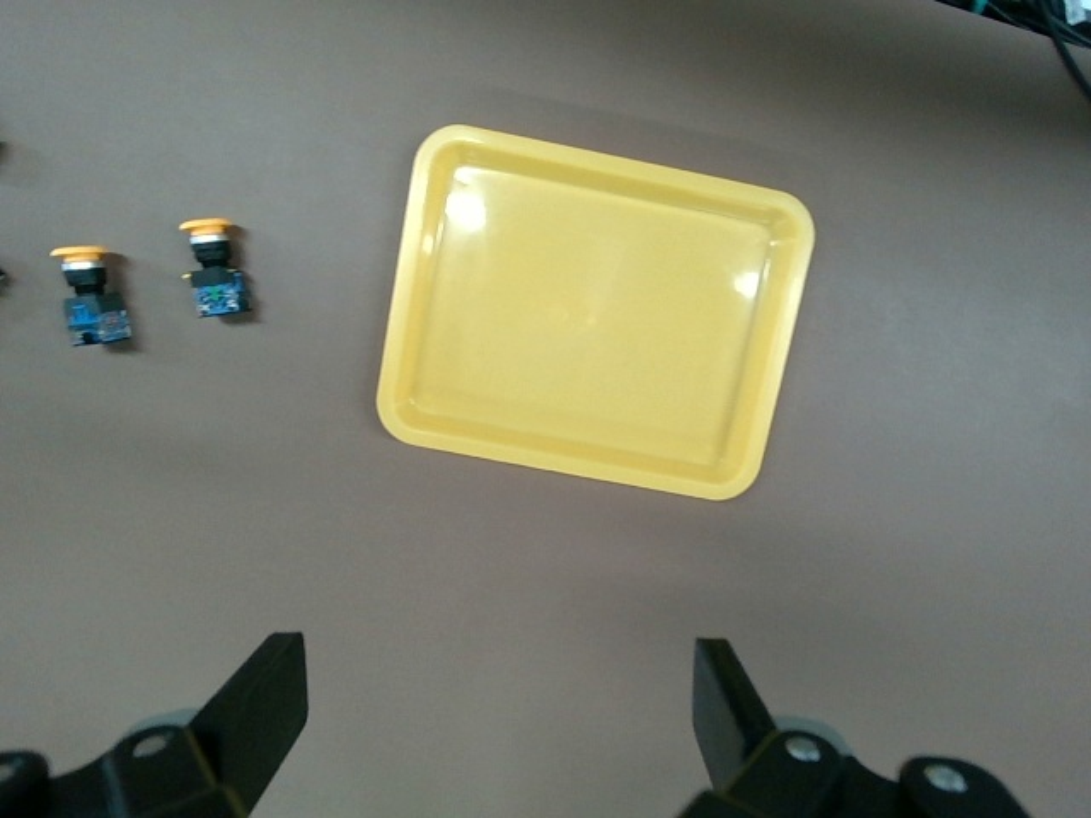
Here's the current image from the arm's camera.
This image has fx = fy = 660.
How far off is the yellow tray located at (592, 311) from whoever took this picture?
58 centimeters
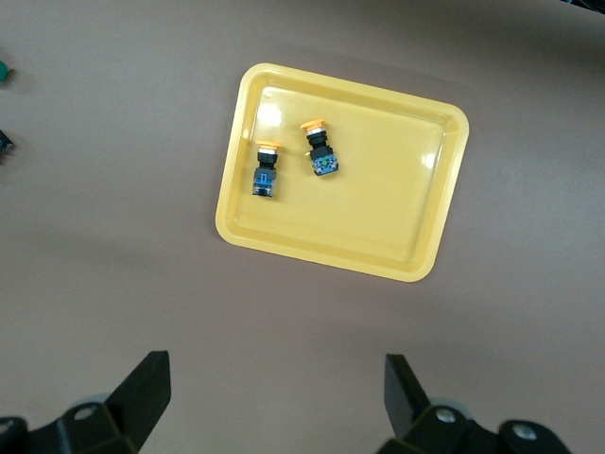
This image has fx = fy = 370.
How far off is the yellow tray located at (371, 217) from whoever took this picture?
57 centimeters
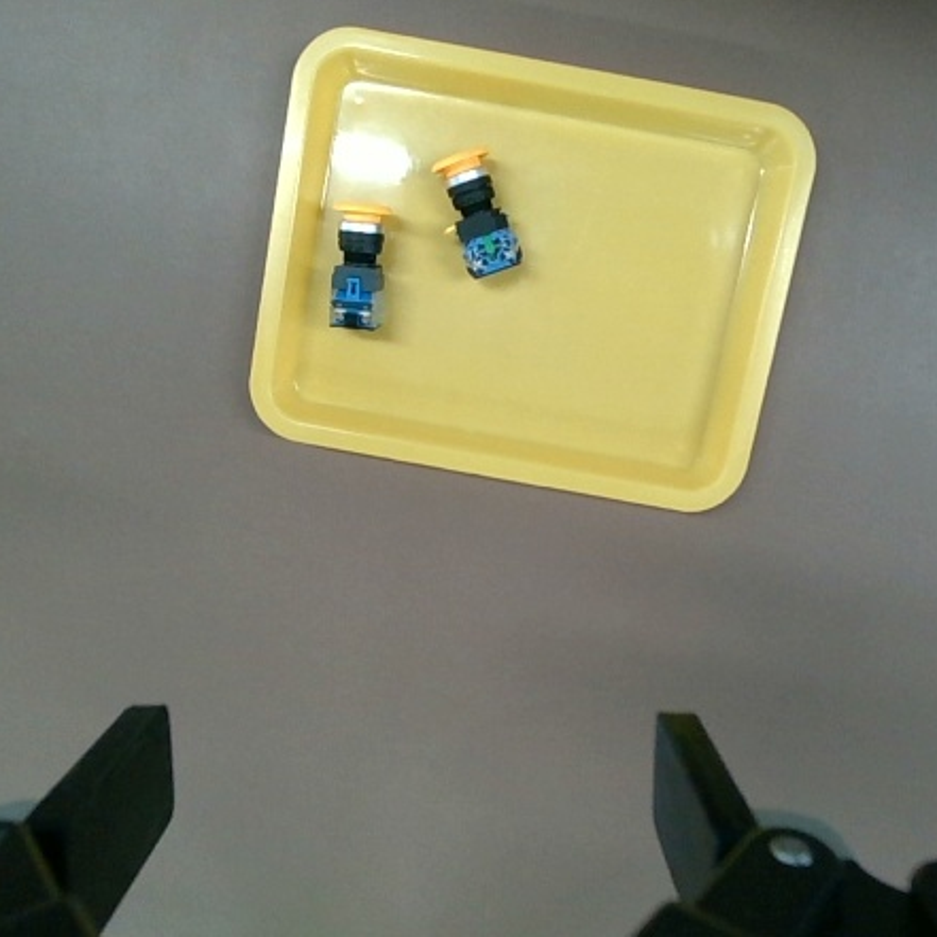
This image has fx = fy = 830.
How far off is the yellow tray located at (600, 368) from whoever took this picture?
56 centimeters
